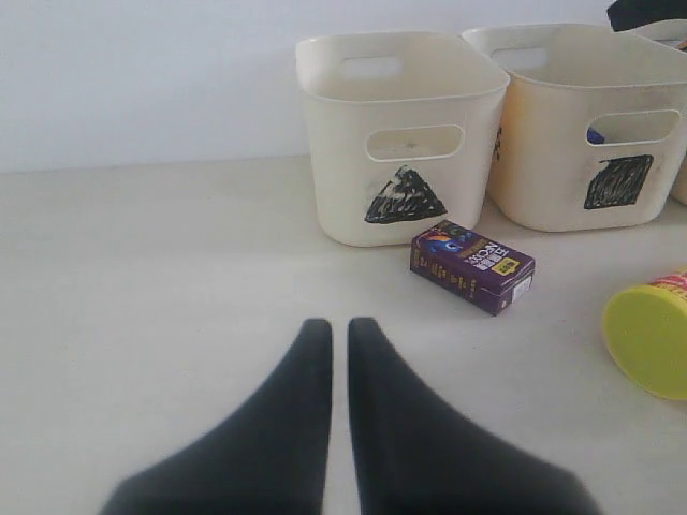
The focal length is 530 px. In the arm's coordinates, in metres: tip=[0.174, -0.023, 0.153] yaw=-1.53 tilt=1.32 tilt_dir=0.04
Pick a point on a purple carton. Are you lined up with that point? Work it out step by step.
Purple carton: at (483, 270)
Going straight down, the gripper lands: below the picture
Error right in the picture ≈ 0.103 m
Error up in the picture ≈ 0.230 m
Picture right, in the arm's axes = (cos(yaw), sin(yaw)) = (cos(-1.53), sin(-1.53)) = (0.041, -0.999)
Picture up, in the arm's axes = (-sin(yaw), cos(yaw)) = (0.999, 0.041)
Move = error right × picture right + error up × picture up = 0.103 × (0.041, -0.999) + 0.230 × (0.999, 0.041) = (0.234, -0.093) m
New position = tip + move = (0.174, -0.023) + (0.234, -0.093) = (0.408, -0.116) m
Distance to move = √(0.234² + (-0.093)²) = 0.252 m
Lined up (within 0.02 m)? 0.252 ≥ 0.02, so no
